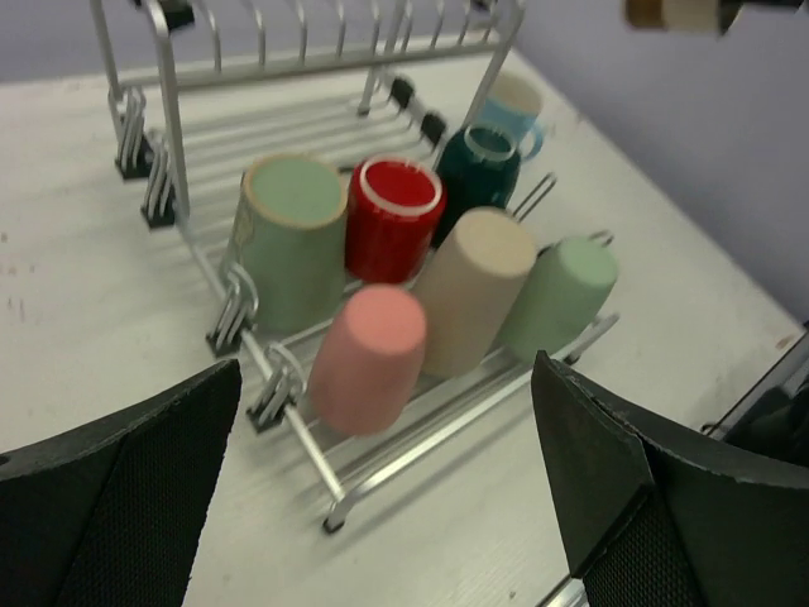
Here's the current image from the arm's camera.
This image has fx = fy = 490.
- With two side-by-side cameras at this spot, which would have the bigger pixel offset between views: the light blue mug or the pink cup near (369, 359)?
- the pink cup
- If the only one of the pink cup near (369, 359) and the light blue mug left unmoved is the one nearest the lens, is the pink cup near (369, 359) left unmoved?
- yes
- If objects are stored in an array ordered by image column, with index 0 at the left, which gets the last index: the light blue mug or the pink cup near (369, 359)?
- the light blue mug
- If I exchange the positions of the light blue mug and the pink cup near (369, 359), which way does the pink cup near (369, 359) travel in this photo, left or right?
- right
